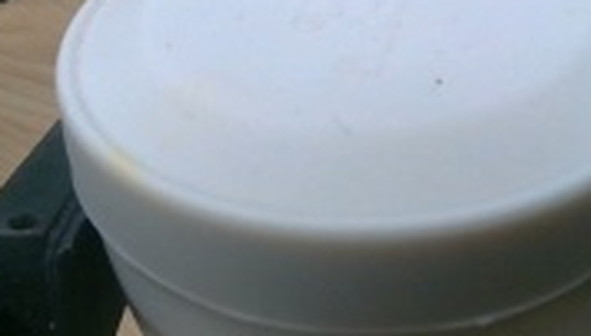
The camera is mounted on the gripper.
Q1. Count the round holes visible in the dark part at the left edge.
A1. one

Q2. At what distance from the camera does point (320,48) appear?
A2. 6.6 cm

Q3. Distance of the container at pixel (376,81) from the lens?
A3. 6.2 cm

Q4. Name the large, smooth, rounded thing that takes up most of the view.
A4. a white lidded container

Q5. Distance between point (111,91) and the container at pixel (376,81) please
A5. 2.4 cm

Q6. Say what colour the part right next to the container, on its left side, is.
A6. dark, nearly black

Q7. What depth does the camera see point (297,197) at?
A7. 5.4 cm

